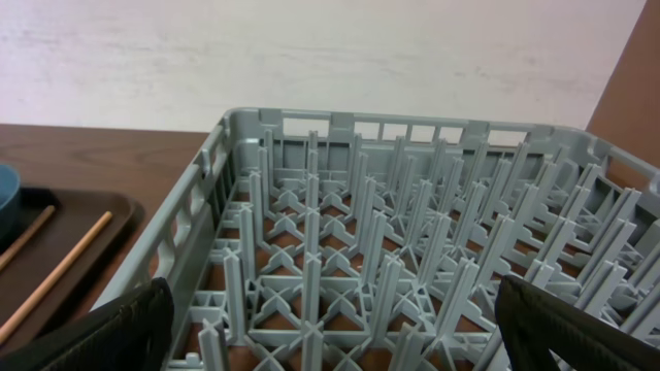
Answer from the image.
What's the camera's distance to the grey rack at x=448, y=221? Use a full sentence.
The camera's distance to the grey rack comes out to 27.0 cm.
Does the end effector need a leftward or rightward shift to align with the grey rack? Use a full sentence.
Measured against the claw, the grey rack lies right.
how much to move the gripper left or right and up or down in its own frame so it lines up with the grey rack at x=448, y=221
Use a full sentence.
Move 9.7 cm to the right and 6.8 cm down.
